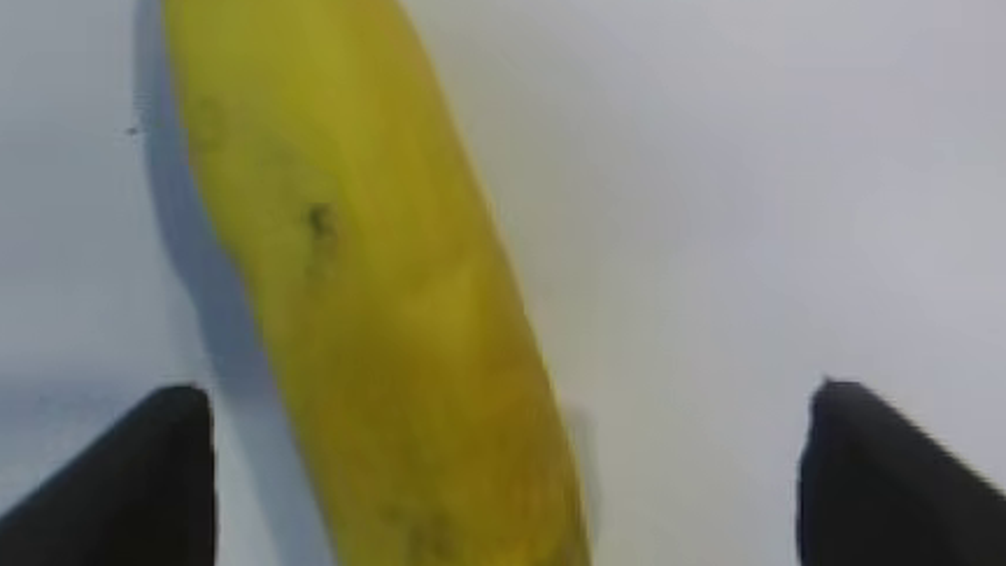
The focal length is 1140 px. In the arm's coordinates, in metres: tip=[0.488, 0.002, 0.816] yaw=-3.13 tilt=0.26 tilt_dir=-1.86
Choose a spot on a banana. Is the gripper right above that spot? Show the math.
Banana: at (383, 341)
Where the gripper would land: (501, 449)
Gap right in the picture ≈ -0.014 m
Gap up in the picture ≈ 0.013 m
Picture right, in the arm's axes = (cos(yaw), sin(yaw)) = (cos(-3.13), sin(-3.13)) = (-1.000, -0.012)
Picture up, in the arm's axes = (-sin(yaw), cos(yaw)) = (0.012, -1.000)
Move = gap right * picture right + gap up * picture up = -0.014 * (-1.000, -0.012) + 0.013 * (0.012, -1.000) = (0.014, -0.013) m
Goal = tip + move = (0.488, 0.002) + (0.014, -0.013) = (0.502, -0.011) m
Length of the move = sqrt(0.014^2 + (-0.013)^2) = 0.019 m
Lined up (within 0.02 m)? 0.019 < 0.02, so yes
